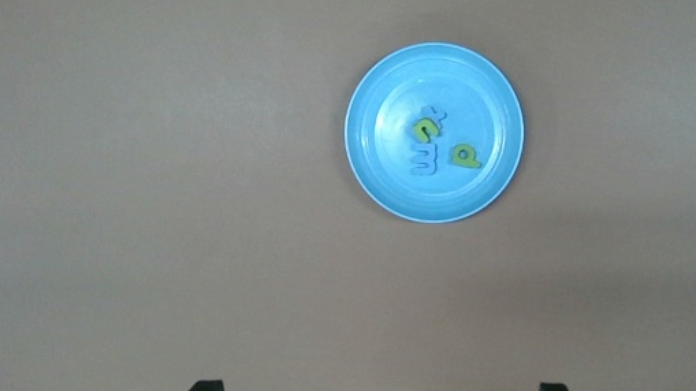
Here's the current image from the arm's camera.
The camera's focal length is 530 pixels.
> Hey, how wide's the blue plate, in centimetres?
I'd put it at 20cm.
